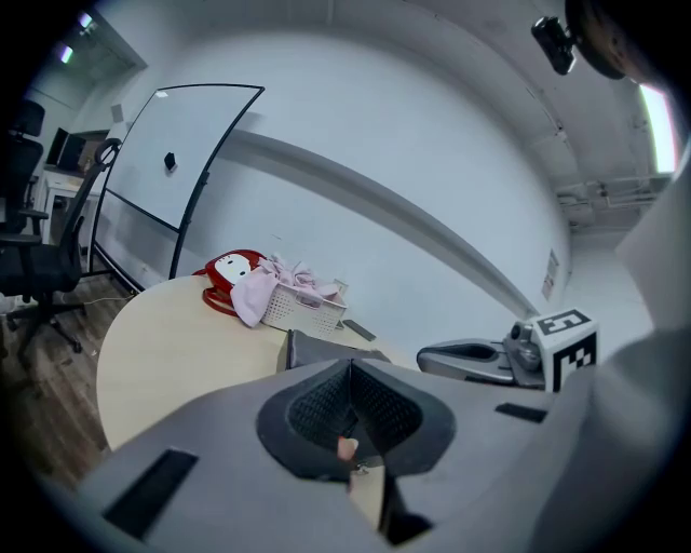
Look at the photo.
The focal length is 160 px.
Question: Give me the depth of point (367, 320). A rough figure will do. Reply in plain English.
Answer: It's 1.03 m away.

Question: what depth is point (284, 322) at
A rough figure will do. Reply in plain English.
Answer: It's about 0.45 m away.

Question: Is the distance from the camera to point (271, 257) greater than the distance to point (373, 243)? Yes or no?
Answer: No.

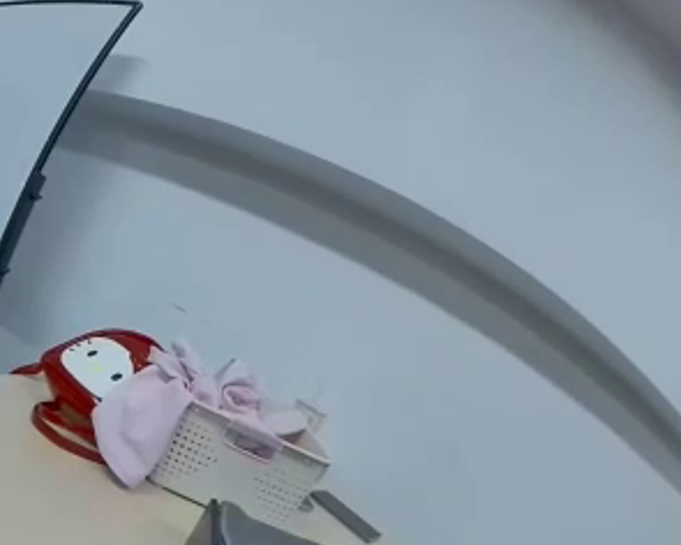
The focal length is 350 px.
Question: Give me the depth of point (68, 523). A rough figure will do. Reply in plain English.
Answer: It's 0.20 m away.

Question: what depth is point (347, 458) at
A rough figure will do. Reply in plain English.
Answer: It's about 0.91 m away.

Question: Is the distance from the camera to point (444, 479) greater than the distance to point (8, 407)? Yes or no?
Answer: Yes.

